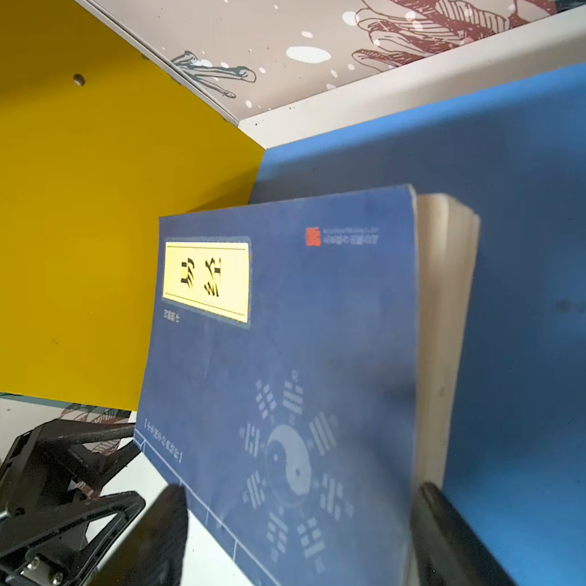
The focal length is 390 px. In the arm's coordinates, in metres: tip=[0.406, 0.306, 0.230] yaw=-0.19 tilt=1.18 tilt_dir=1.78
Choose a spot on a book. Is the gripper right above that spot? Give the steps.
Book: at (311, 303)
Spot straight below the gripper: (359, 506)
Offset right in the picture: about -0.005 m
Offset up in the picture: about 0.059 m
Picture right, in the arm's axes = (cos(yaw), sin(yaw)) = (cos(-0.19), sin(-0.19)) = (0.982, -0.189)
Picture up, in the arm's axes = (-sin(yaw), cos(yaw)) = (0.189, 0.982)
Move = offset right * picture right + offset up * picture up = -0.005 * (0.982, -0.189) + 0.059 * (0.189, 0.982) = (0.006, 0.059) m
New position = tip + move = (0.406, 0.306) + (0.006, 0.059) = (0.412, 0.365) m
Distance to move = sqrt(0.006^2 + 0.059^2) = 0.059 m
Lined up (within 0.02 m)? 0.059 >= 0.02, so no
